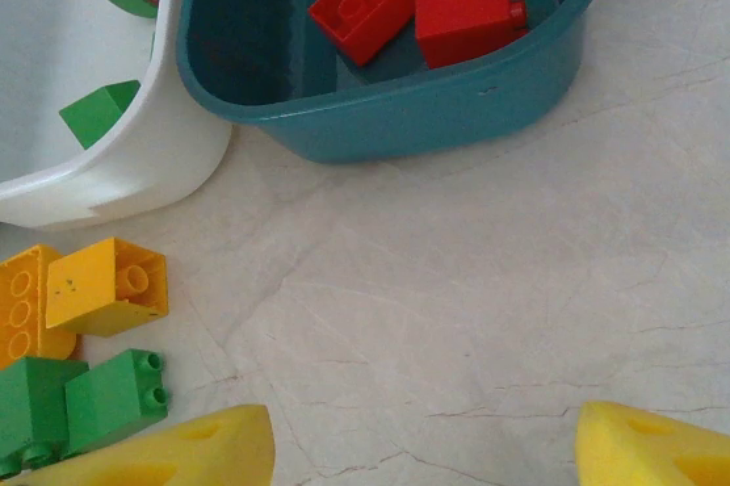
1. How far does the hand need to go straight ahead to be even with the yellow brick at pixel x=112, y=285?
(A) 0.119 meters
(B) 0.450 meters
(C) 0.186 meters
(D) 0.289 meters
(A)
2. Is the yellow brick at pixel x=112, y=285 positioned to the left or right of the gripper in this frame?
(A) left
(B) right
(A)
